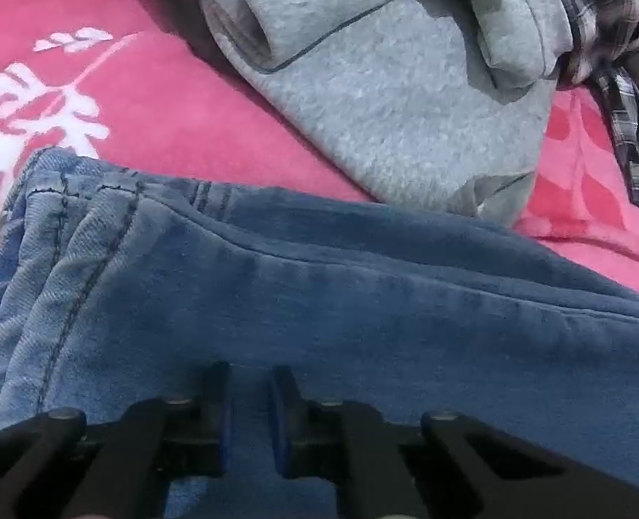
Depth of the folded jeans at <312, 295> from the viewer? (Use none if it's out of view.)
approx. 17.0 cm

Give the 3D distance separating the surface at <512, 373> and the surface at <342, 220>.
approx. 9.0 cm

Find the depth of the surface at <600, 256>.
approx. 31.2 cm

